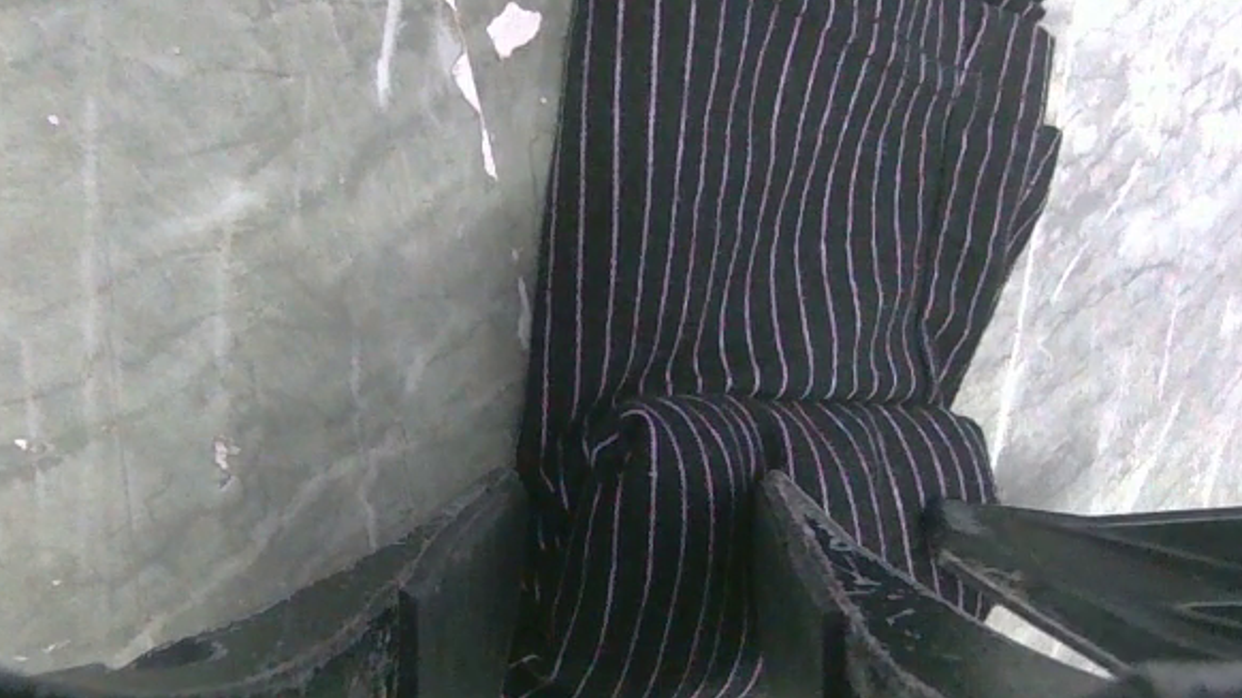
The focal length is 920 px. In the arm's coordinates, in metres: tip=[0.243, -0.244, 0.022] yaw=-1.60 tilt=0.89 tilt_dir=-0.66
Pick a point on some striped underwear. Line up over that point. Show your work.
Striped underwear: pixel (769, 178)
Where the gripper would land: (629, 483)
Error right in the picture ~ 0.034 m
Error up in the picture ~ 0.048 m
Picture right, in the arm's axes = (cos(yaw), sin(yaw)) = (cos(-1.60), sin(-1.60)) = (-0.029, -1.000)
Picture up, in the arm's axes = (-sin(yaw), cos(yaw)) = (1.000, -0.029)
Move = error right * picture right + error up * picture up = 0.034 * (-0.029, -1.000) + 0.048 * (1.000, -0.029) = (0.047, -0.035) m
Goal = tip + move = (0.243, -0.244) + (0.047, -0.035) = (0.290, -0.279) m
Distance to move = sqrt(0.047**2 + (-0.035)**2) = 0.059 m
Lined up to begin with (within 0.02 m)? 0.059 >= 0.02, so no
